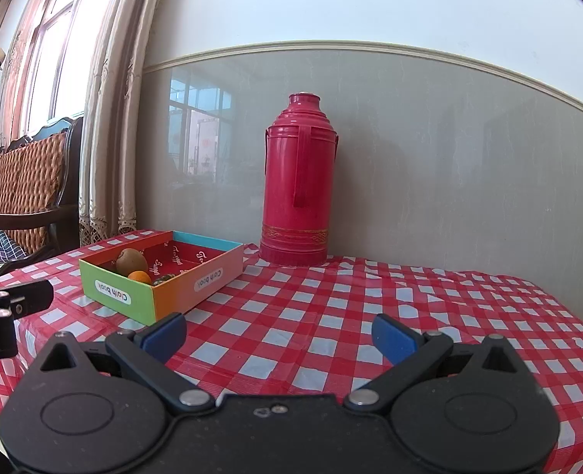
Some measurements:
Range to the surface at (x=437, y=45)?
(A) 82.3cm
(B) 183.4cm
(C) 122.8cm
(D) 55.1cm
D
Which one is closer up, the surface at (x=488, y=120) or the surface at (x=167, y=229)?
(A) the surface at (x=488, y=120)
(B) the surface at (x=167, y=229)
A
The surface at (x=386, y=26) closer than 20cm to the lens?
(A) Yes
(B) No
B
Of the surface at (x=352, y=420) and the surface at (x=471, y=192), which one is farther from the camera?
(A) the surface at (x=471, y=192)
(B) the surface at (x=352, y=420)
A
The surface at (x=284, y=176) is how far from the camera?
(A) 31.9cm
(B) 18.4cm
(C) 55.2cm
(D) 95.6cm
C
